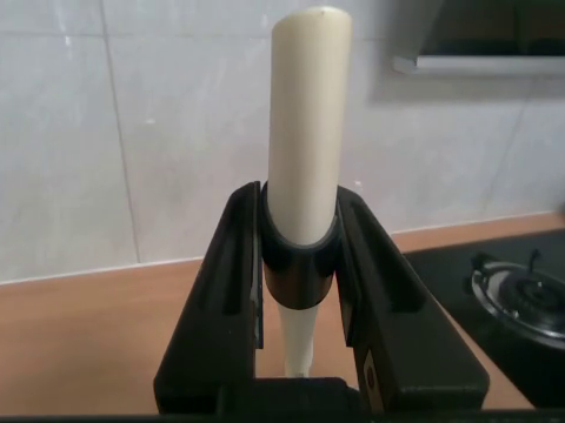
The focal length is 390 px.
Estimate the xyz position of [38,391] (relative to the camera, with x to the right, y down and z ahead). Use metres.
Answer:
(-0.298, 0.221, 0.437)

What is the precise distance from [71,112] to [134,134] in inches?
3.52

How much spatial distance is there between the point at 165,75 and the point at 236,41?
11.0 cm

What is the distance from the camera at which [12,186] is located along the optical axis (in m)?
0.541

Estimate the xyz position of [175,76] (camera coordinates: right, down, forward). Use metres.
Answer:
(-0.152, -0.192, 0.531)

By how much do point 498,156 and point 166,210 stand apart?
698mm

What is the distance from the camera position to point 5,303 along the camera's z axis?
1.780 ft

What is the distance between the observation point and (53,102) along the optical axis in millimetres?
497

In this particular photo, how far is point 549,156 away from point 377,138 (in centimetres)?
47.3

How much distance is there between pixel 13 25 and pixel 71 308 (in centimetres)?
39.2

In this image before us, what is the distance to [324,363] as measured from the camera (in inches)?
20.18

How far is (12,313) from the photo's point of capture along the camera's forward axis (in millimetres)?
530

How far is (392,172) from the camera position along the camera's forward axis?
0.747 meters

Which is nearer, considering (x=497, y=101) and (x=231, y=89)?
(x=231, y=89)

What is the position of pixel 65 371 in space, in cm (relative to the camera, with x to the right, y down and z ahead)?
(-28.0, 20.7, 46.4)

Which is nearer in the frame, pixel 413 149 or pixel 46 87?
pixel 46 87

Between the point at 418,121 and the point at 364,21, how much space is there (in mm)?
222

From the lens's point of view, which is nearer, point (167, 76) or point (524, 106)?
point (167, 76)

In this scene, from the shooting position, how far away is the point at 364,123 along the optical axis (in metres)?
0.662

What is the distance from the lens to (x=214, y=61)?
53.5 cm

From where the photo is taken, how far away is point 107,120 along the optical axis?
534 mm
